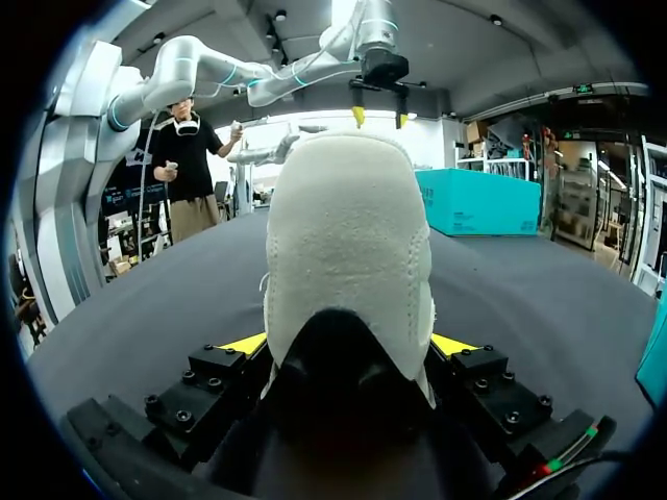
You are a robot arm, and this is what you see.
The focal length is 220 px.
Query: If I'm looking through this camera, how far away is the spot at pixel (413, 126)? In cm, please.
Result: 422.2
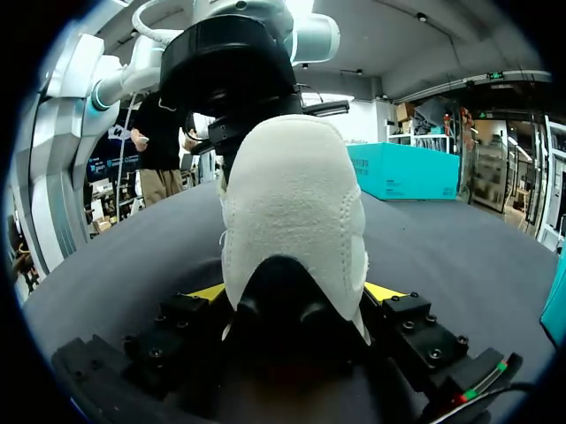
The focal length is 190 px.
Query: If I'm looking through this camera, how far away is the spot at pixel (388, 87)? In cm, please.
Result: 362.3
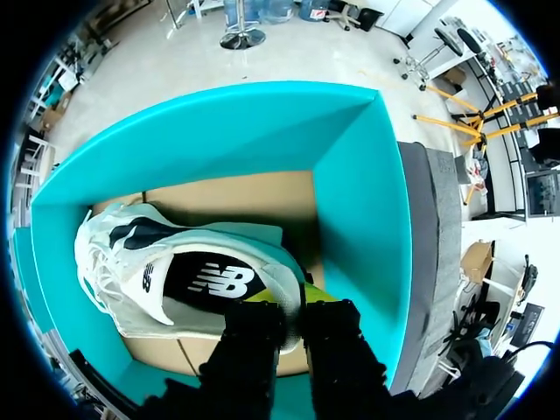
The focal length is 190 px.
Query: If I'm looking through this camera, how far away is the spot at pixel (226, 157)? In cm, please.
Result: 13.2
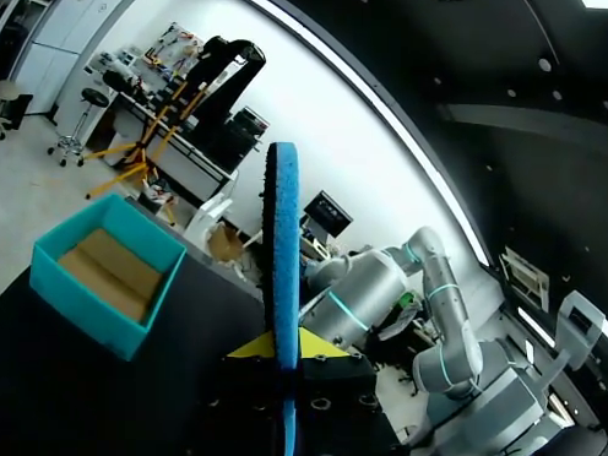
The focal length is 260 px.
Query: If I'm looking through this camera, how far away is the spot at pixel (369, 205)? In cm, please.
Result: 347.5
